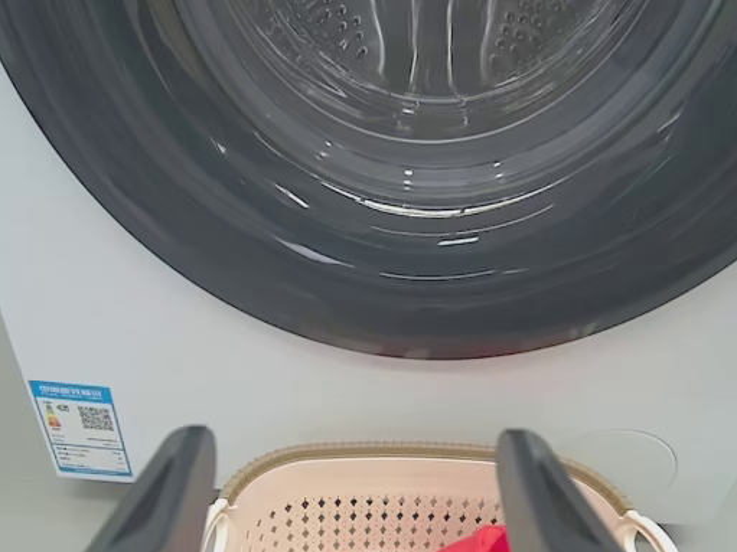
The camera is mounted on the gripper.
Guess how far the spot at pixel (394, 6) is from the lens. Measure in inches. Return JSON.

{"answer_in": 16.4}

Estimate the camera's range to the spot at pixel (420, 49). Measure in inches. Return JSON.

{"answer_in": 16.8}

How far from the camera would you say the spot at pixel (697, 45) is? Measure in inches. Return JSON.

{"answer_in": 15.0}

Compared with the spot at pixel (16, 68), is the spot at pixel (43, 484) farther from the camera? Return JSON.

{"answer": true}

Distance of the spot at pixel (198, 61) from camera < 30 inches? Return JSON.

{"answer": true}

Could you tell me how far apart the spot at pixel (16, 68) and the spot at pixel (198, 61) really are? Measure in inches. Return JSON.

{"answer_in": 3.7}

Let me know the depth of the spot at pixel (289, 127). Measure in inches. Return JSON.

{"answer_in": 17.2}

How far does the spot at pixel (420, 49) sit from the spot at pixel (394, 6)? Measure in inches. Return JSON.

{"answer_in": 1.1}

